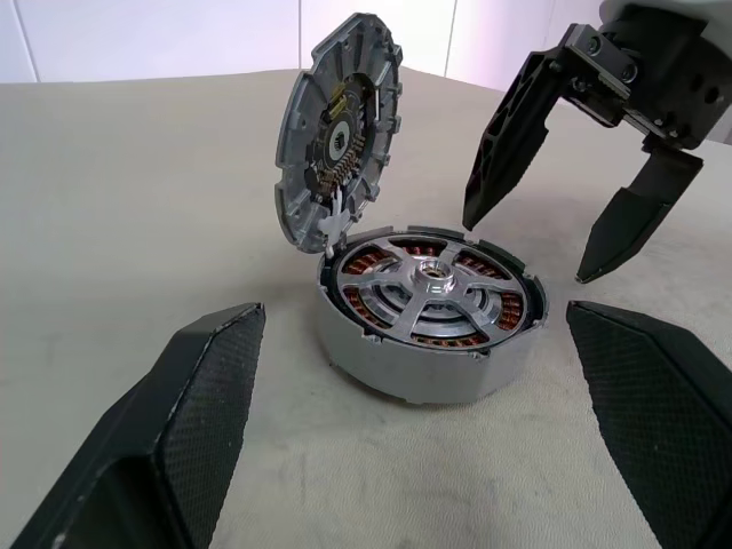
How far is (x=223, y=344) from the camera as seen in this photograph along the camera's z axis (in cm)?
7.7

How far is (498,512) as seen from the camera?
119mm

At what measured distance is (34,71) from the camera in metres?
0.523

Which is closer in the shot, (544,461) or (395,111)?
(544,461)

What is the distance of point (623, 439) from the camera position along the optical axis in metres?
0.081

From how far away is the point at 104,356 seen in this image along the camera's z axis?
0.158 m

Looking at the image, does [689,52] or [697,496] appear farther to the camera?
[689,52]

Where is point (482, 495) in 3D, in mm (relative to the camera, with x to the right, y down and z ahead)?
(31, 59, 123)

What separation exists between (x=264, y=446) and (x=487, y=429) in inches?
2.71

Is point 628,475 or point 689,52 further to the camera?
point 689,52

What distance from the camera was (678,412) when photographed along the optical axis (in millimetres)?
66

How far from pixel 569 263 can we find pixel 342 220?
12.7 cm

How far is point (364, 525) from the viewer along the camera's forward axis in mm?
114

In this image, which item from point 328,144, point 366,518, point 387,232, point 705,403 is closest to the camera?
point 705,403

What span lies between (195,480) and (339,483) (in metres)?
0.066

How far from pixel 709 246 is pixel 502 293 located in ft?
0.592

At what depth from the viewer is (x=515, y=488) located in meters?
0.125

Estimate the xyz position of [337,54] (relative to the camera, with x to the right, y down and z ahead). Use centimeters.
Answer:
(-0.8, -6.3, 12.6)

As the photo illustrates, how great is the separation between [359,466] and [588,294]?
5.50 inches

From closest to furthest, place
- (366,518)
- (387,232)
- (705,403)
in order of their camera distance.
(705,403)
(366,518)
(387,232)

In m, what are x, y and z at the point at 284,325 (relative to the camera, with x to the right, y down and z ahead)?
(-0.032, 0.018, 0.178)

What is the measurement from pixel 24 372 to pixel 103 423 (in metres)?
0.119

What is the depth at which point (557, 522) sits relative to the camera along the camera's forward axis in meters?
0.117
